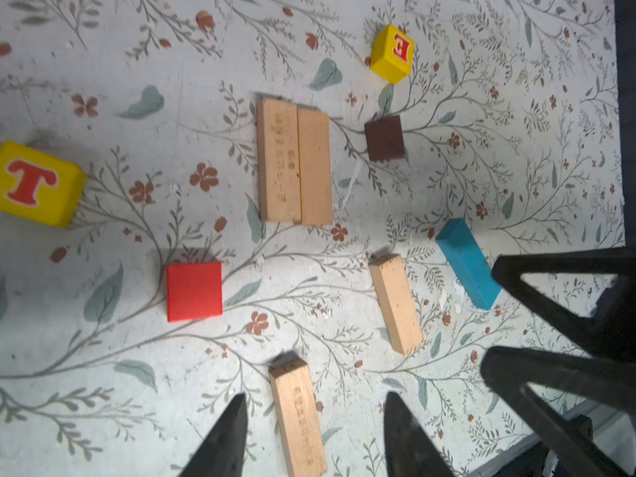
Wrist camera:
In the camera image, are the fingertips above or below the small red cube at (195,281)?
below
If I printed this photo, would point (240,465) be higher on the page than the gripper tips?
no
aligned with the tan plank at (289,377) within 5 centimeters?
no
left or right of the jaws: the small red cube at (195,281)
left
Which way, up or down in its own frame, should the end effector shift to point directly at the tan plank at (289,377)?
down
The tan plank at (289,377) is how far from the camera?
about 19.9 centimeters
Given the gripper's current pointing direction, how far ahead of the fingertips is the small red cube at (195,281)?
about 8.3 centimeters
